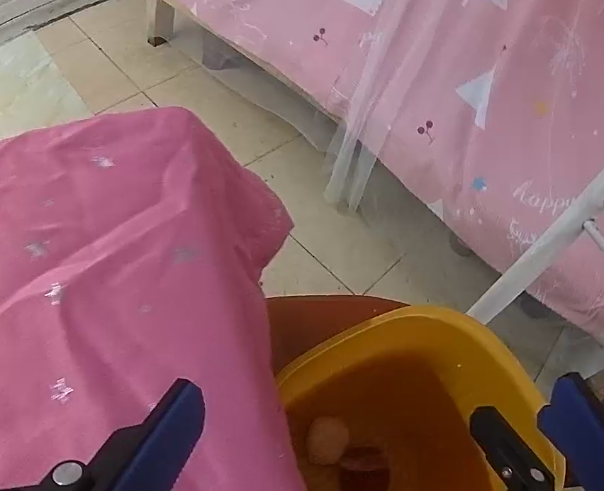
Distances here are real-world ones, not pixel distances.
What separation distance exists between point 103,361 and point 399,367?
29.4 cm

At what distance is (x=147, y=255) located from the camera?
19.2 cm

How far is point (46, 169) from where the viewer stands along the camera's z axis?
0.681ft

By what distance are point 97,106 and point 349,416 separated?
129.2cm

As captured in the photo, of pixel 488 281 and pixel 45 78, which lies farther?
pixel 45 78

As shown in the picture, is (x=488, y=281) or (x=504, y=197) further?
(x=488, y=281)

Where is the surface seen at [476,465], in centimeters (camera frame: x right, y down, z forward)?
(16.0, 21.2, 35.3)

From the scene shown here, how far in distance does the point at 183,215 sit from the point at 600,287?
867mm

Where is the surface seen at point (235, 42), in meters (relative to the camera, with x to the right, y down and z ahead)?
(-0.212, -0.587, 1.164)

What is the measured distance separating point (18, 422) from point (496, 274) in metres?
1.223

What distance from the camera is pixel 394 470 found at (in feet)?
1.427

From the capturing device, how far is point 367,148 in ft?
3.331

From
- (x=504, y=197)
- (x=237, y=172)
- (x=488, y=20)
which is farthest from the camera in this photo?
(x=504, y=197)

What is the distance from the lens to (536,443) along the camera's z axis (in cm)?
28.8

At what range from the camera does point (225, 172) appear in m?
0.283

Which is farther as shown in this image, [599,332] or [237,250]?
[599,332]

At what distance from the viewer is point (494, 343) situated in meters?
0.319

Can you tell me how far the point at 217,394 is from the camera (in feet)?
0.541

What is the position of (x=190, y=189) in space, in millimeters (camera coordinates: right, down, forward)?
(-57, -28, 215)

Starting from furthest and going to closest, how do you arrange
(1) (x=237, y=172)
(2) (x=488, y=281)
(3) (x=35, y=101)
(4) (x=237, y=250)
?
(3) (x=35, y=101)
(2) (x=488, y=281)
(1) (x=237, y=172)
(4) (x=237, y=250)

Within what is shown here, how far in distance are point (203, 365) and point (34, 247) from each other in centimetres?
10.3

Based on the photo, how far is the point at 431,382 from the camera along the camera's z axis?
38.7cm

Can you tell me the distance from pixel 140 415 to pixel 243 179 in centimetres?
19.8
